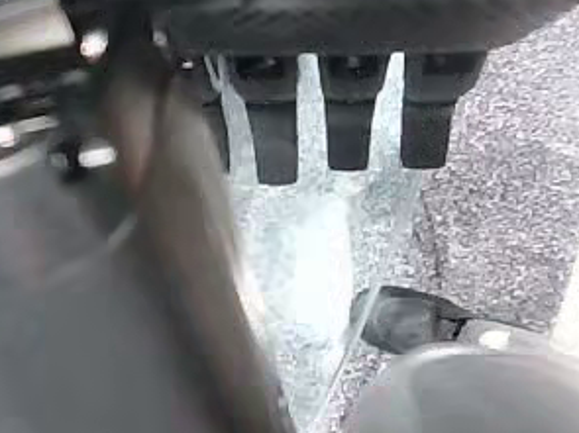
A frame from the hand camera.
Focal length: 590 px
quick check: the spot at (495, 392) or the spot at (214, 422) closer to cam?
spot at (214, 422)
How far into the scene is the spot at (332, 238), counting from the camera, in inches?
22.0
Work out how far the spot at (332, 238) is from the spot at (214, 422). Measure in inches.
19.6
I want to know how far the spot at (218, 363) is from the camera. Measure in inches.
2.5
